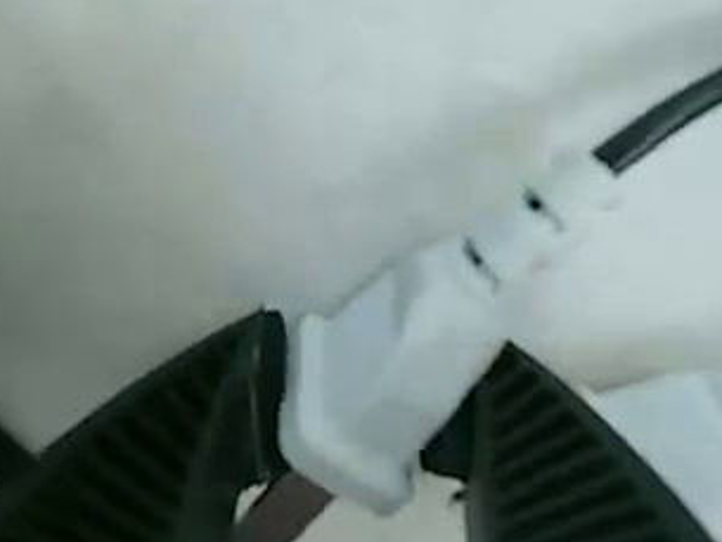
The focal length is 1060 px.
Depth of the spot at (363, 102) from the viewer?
About 10.8 cm.
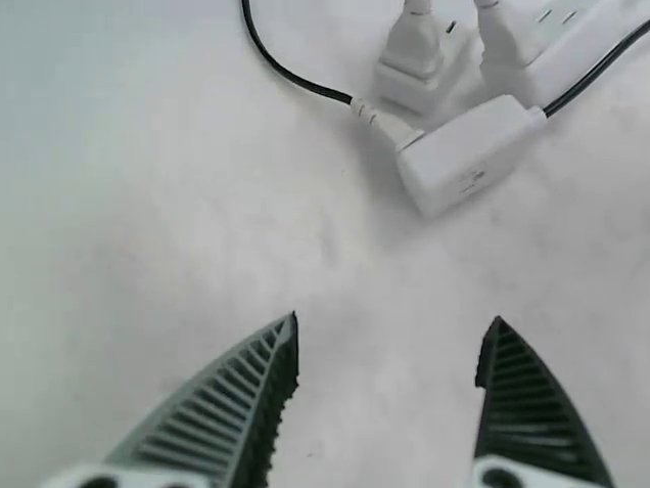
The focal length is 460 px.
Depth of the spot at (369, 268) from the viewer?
About 20.8 cm.
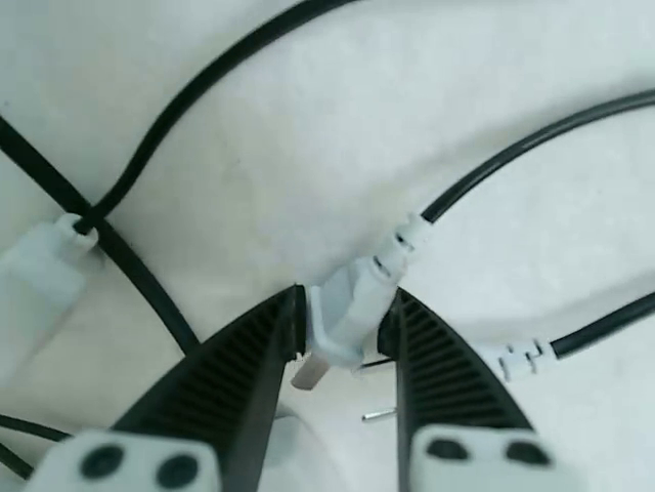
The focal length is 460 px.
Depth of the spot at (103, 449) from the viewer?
About 7.2 cm.
